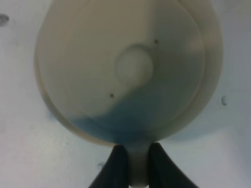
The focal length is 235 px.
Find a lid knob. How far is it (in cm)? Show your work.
Position in the image: (134, 66)
Edges: (117, 75), (150, 58)
Size in pixels = sqrt((150 - 117)^2 + (75 - 58)^2) = 37 px
Real size ≈ 2.5 cm
Depth = focal length * real size / size in pixels = 235 * 2.5 / 37 = 15.9 cm
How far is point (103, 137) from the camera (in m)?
0.161
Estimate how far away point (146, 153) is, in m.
0.108
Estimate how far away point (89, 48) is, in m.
0.150
